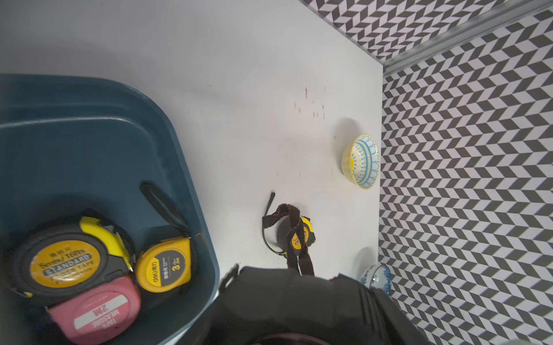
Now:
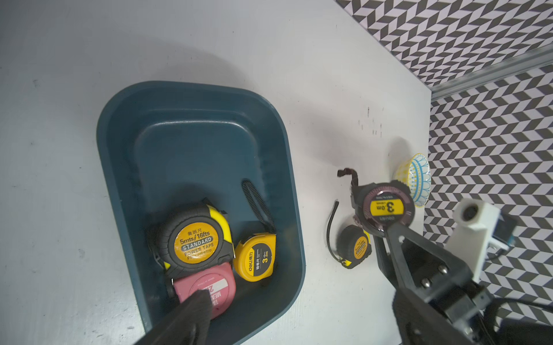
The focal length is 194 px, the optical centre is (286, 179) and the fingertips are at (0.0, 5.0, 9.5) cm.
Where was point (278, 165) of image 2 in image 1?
[176, 164]
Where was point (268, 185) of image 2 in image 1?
[174, 186]
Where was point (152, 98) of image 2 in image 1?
out of view
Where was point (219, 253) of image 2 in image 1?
[106, 270]
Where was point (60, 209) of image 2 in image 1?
out of view
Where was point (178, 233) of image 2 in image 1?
[34, 257]
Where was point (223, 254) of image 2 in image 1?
[111, 270]
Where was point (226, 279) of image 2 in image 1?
[124, 294]
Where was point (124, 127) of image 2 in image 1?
out of view
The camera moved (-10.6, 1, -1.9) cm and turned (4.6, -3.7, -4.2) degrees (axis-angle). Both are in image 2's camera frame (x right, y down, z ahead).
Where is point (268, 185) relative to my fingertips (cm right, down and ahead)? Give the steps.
In image 1: (174, 186)
Lens distortion: small
Corrected for the turn = (174, 186) rotated by (-4.6, 3.7, 4.2) degrees = (189, 194)
Shift in x = 189 − 268 = -79 px
Pixels from centre = 189 − 286 = -97 px
Depth = (focal length × move right − pixels from centre × move ahead) / shift = (194 × (-10.6) − (-97) × (-1.9)) / (-79) = (-2056.4 − 184.3) / (-79) = -2240.7 / (-79) = 28.4 cm
Right of the camera = (x − centre x) × depth / focal length = (268 − 286) × 28.4 / 194 = -2.6 cm
Down from the camera = (y − centre y) × depth / focal length = (185 − 179) × 28.4 / 194 = 0.9 cm
Offset = (right, down, depth) − fingertips = (-2.6, 0.9, 28.4) − (0.0, 5.0, 9.5) = (-2.6, -4.1, 18.9) cm
Between the fingers? no
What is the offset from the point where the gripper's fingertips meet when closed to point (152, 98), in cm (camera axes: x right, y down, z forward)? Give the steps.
In image 1: out of view, so can't triangulate
Depth by eye ≈ 18.1 cm
Right of the camera ≈ -12.6 cm
Down from the camera ≈ -7.2 cm
Offset = (right, down, depth) − fingertips = (-12.6, -7.2, 18.1) − (0.0, 5.0, 9.5) = (-12.6, -12.2, 8.6) cm
Between the fingers? no
